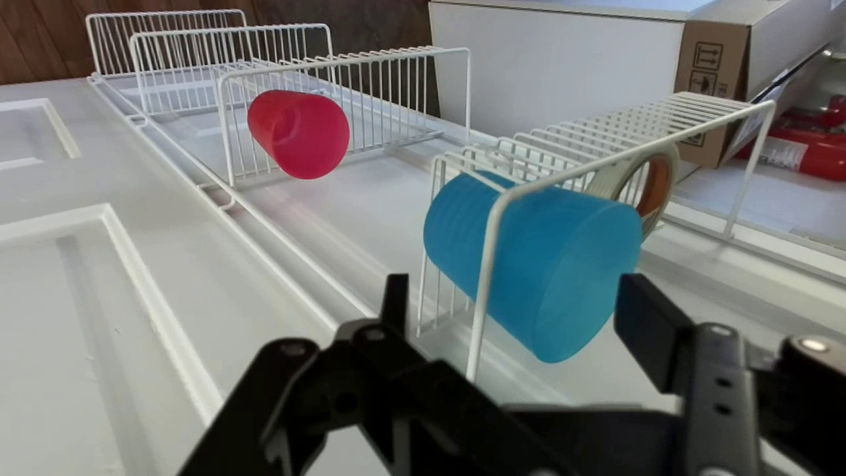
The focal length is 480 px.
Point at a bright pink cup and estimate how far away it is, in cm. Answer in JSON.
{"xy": [298, 124], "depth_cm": 44.8}
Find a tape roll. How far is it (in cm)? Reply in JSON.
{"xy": [606, 186], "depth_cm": 32.2}
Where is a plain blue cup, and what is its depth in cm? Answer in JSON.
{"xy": [568, 243], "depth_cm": 19.8}
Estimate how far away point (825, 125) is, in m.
1.196
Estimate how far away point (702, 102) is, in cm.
34.0
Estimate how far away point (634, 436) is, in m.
0.088
